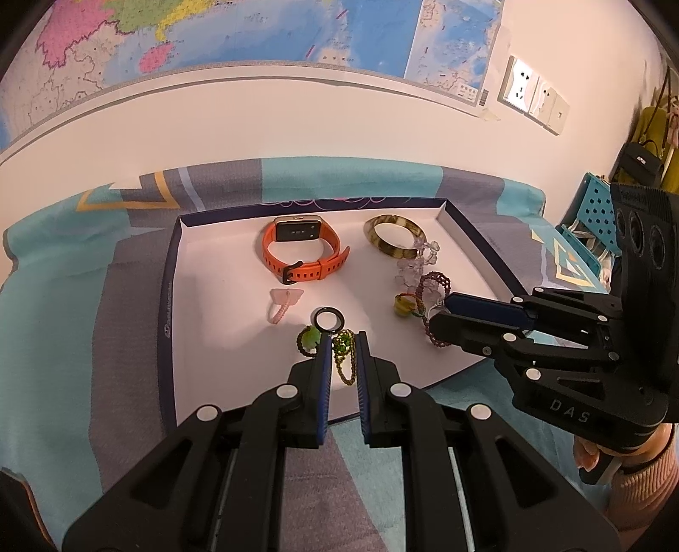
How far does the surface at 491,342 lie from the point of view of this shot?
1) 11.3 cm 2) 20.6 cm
1) 11.3 cm
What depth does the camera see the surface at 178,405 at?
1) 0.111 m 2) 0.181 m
1) 0.111 m
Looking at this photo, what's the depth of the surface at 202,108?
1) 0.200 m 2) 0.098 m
1) 0.200 m
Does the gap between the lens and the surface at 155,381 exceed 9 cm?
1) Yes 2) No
1) Yes
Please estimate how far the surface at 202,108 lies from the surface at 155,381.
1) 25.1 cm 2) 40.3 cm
1) 25.1 cm
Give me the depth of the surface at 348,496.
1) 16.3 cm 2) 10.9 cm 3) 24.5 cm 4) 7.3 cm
2) 10.9 cm
